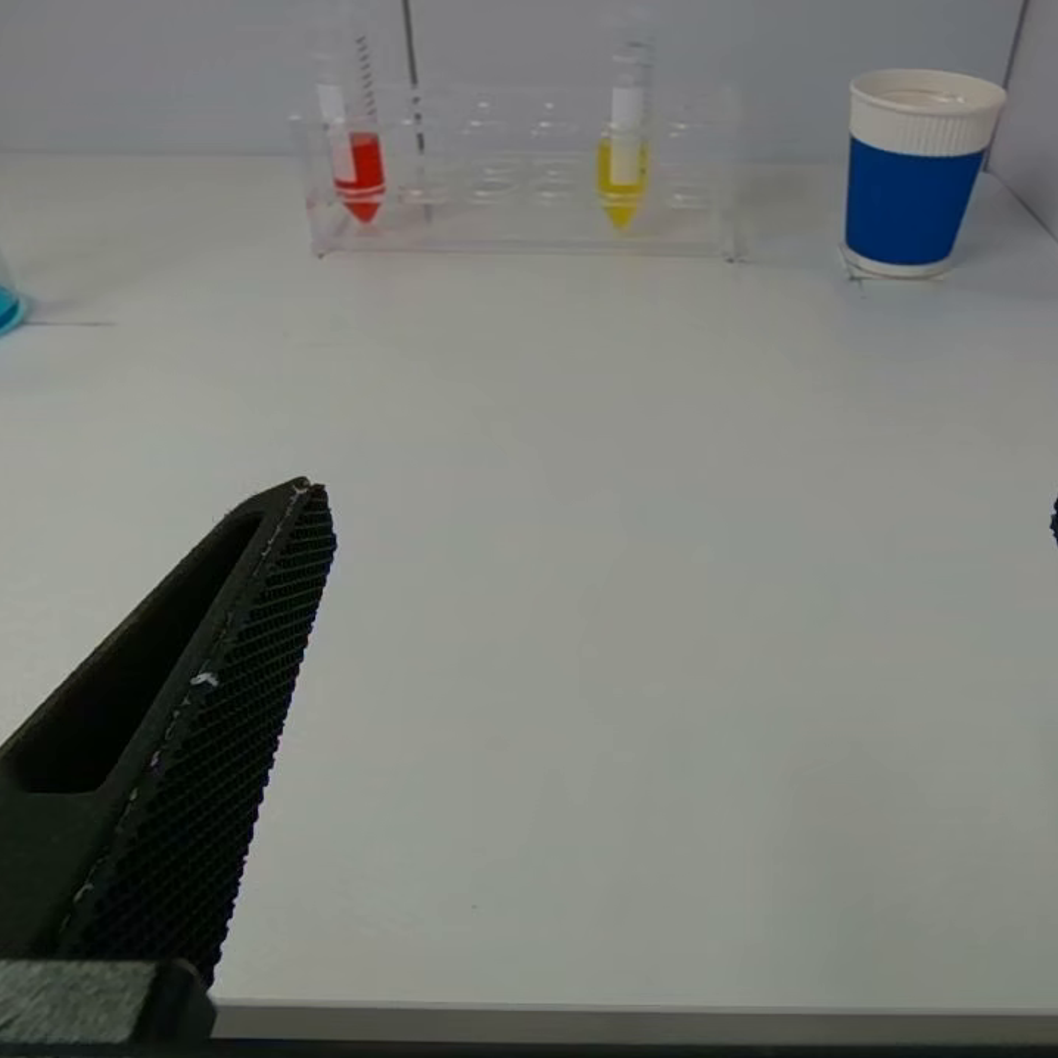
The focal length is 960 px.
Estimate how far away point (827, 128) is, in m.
0.66
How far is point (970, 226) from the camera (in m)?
0.58
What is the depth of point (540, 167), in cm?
59.2
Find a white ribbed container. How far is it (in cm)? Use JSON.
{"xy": [924, 112], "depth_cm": 45.6}
